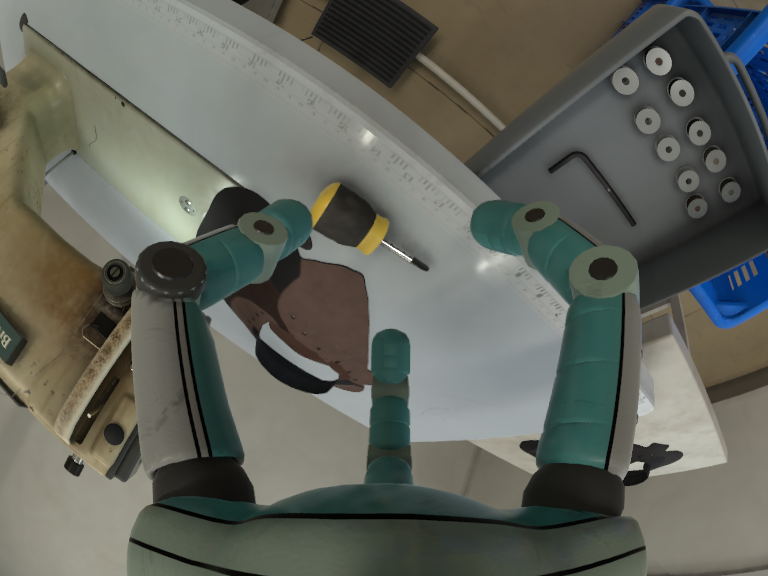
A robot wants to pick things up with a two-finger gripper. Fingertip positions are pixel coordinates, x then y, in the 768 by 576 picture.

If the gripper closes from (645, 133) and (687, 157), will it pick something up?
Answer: No

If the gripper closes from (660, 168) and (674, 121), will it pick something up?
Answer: Yes

